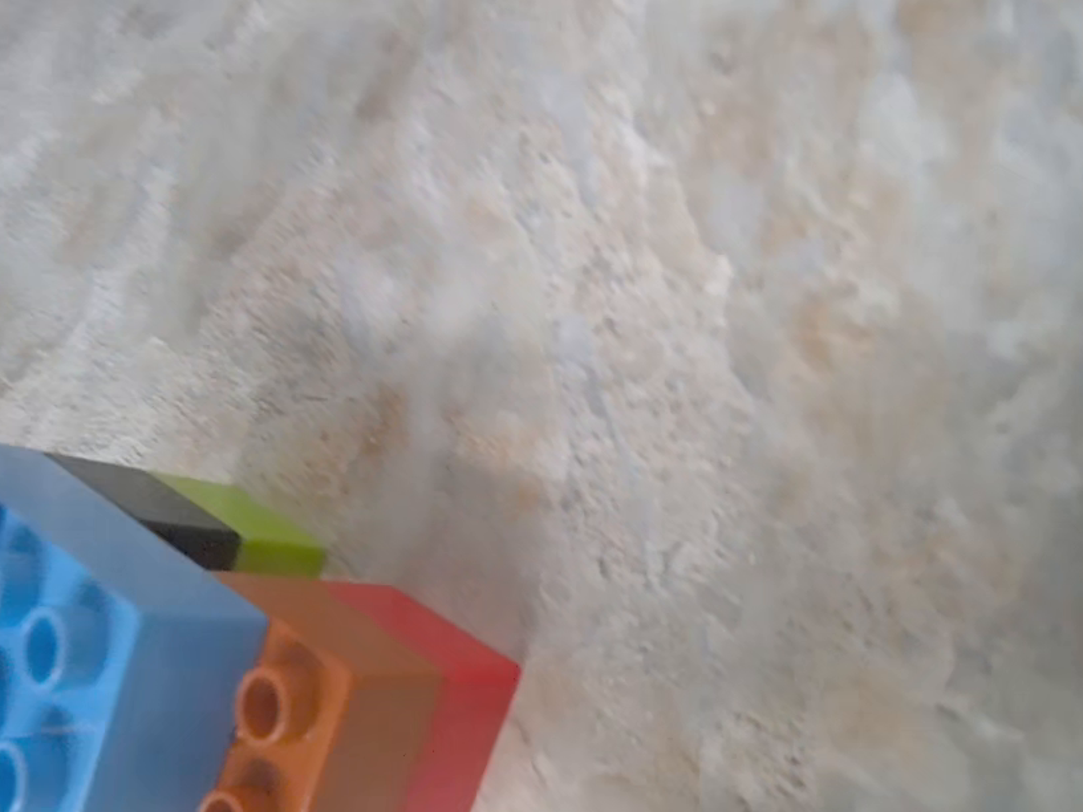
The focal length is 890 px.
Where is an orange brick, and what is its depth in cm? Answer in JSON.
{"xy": [333, 706], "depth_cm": 11.2}
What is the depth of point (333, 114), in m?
0.180
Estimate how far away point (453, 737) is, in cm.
13.5
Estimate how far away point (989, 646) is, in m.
0.110
